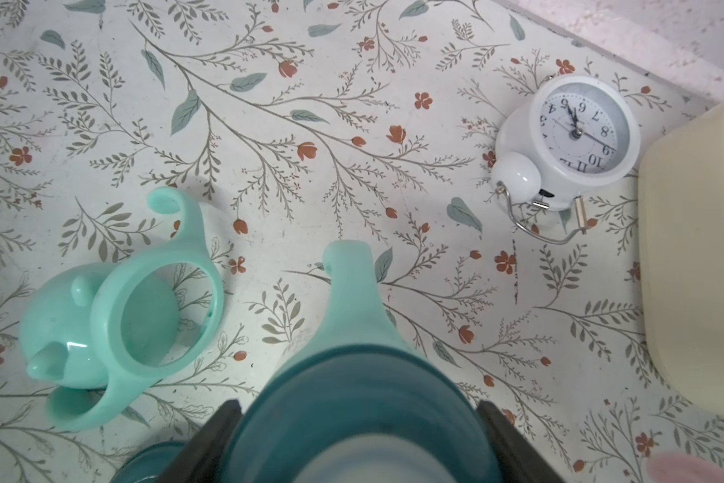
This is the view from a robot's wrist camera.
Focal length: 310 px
Which direction and how far sideways to align the fingertips with the small white alarm clock near [578, 139] (centimetres)? right by 16.0
How far ahead along the tool axis is the small white alarm clock near [578, 139] from the TCP (centimetres)? Just the number. 17.5
Vertical misalignment, gripper frame, to the small white alarm clock near [578, 139]: how much and which way (centimetres)? up by 5.0
